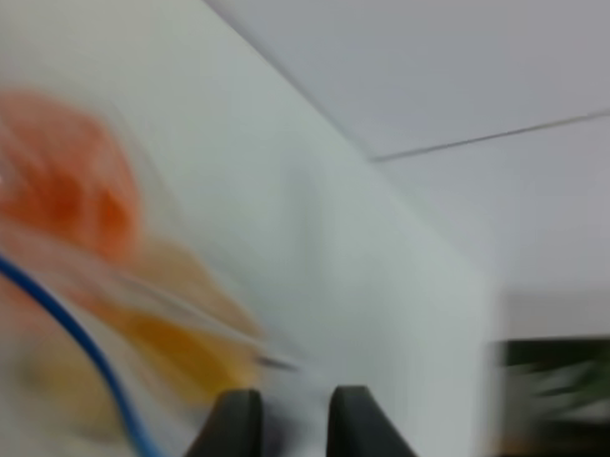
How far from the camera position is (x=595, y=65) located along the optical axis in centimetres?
46.2

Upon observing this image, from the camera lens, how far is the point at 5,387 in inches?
7.63

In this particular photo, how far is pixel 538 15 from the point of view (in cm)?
42.9

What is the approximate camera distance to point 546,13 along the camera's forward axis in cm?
42.7

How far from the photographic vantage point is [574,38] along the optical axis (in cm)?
44.2

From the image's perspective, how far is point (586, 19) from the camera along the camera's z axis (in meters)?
0.43

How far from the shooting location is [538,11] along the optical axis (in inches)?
16.81

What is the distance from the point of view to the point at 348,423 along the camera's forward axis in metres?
0.11
